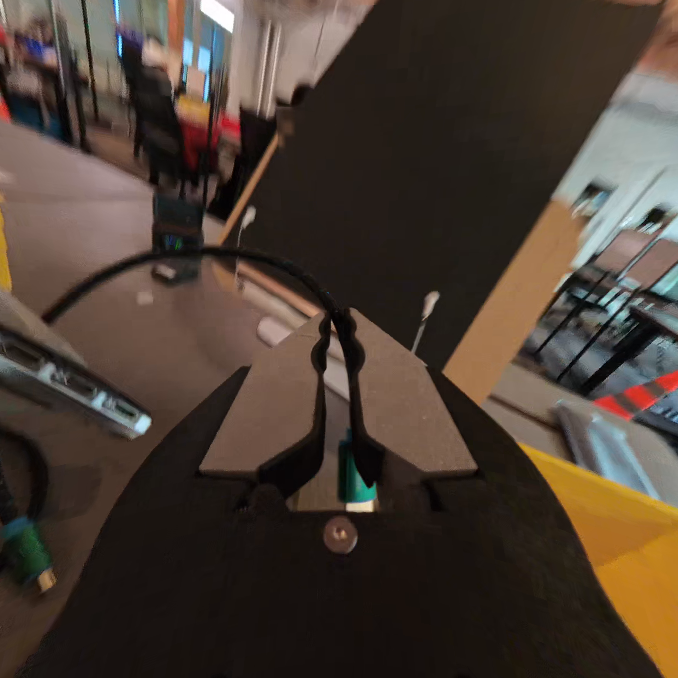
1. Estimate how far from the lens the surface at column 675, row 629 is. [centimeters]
20.5
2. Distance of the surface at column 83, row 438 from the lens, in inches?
8.9
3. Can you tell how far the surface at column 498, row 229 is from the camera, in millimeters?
268
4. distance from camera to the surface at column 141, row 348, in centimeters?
31.5
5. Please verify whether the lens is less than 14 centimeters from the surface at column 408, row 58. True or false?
False
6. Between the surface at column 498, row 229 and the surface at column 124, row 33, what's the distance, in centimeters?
639.4
